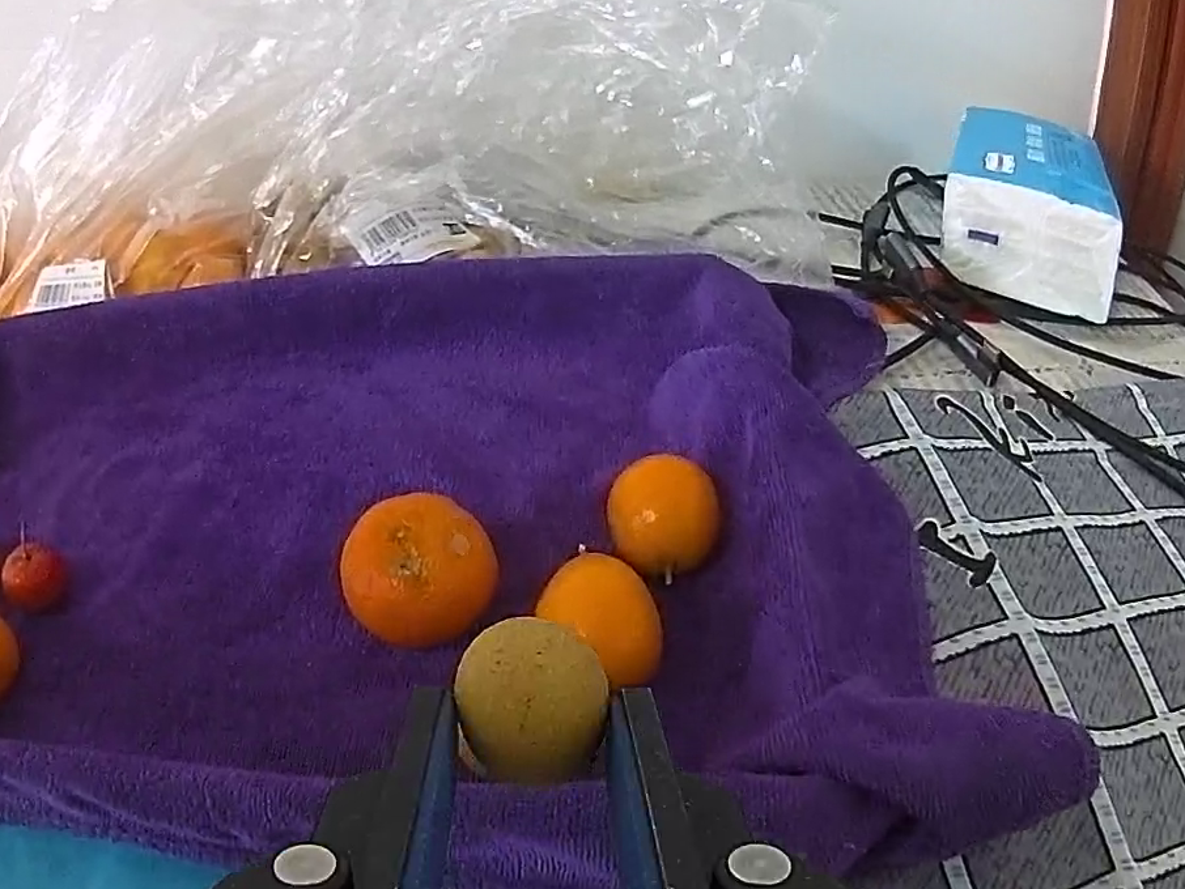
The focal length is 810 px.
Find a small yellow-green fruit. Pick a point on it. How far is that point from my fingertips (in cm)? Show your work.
Where the fingertips would meet: at (538, 729), depth ≈ 12.9 cm
Small yellow-green fruit: at (532, 688), depth ≈ 11.1 cm
Ahead = object depth − fingertip depth = 11.1 − 12.9 = -1.8 cm
Right of the fingertips ≈ -0.1 cm
Down from the fingertips ≈ -1.1 cm
Distance = √(ahead² + right² + down²) = √((-1.8)² + (-0.1)² + (-1.1)²) = 2.1 cm
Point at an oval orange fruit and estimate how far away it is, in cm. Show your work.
Position in the image: (598, 599)
Opposite edges: (559, 568), (659, 662)
Size in pixels = √((659 − 559)² + (662 − 568)²) = 137 px
True size ≈ 3.3 cm
Depth = focal length × true size ÷ size in pixels = 810 × 3.3 ÷ 137 = 19.5 cm
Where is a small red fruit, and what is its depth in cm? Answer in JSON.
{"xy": [32, 575], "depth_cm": 22.1}
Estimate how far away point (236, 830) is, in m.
0.157
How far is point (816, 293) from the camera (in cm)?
28.1
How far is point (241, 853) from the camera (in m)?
0.170
